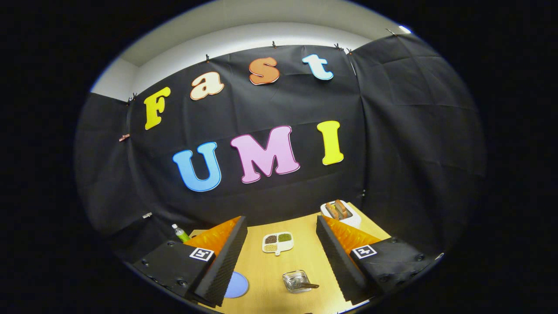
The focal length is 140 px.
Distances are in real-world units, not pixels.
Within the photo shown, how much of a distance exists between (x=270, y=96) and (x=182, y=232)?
1.057m

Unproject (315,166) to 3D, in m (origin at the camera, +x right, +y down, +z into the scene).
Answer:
(0.202, 0.025, 0.861)

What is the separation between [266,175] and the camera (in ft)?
2.706

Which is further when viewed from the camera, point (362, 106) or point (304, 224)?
point (362, 106)

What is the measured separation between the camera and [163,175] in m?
0.732

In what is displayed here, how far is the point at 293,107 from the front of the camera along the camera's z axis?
0.793 metres

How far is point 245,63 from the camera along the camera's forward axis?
69.8 cm

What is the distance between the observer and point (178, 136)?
710 mm

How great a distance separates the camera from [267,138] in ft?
2.609

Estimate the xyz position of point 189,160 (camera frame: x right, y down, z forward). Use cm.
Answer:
(-57.1, -1.5, 74.6)

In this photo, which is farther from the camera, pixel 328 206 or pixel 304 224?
pixel 304 224

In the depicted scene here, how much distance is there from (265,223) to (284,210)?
0.544 feet

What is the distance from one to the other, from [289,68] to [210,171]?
0.920m

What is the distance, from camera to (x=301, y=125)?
814 millimetres

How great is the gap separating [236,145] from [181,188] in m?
0.516

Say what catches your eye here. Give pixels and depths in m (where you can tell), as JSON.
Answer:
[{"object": "round blue plate", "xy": [237, 285]}, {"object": "green bottle", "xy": [181, 233], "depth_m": 0.554}, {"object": "light wooden table", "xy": [305, 257], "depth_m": 0.476}, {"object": "small see-through holder", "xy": [296, 280]}, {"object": "white tray", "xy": [341, 213], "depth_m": 0.479}, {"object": "white dish", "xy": [277, 242], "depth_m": 0.610}]

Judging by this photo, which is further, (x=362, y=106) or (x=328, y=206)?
(x=362, y=106)

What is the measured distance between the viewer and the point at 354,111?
863mm
